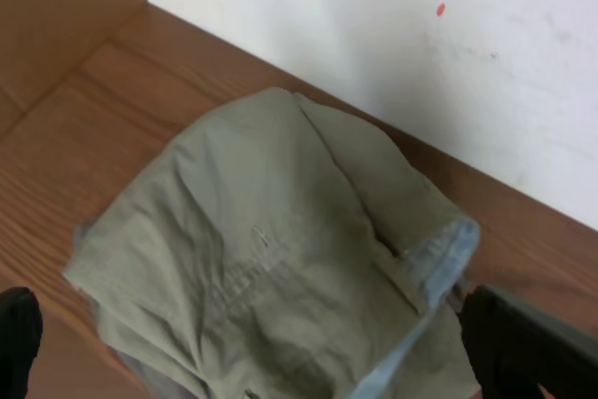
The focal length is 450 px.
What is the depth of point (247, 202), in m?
0.390
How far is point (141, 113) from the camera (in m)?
0.511
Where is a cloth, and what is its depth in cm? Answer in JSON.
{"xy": [260, 263], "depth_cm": 37.1}
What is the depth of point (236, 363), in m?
0.306
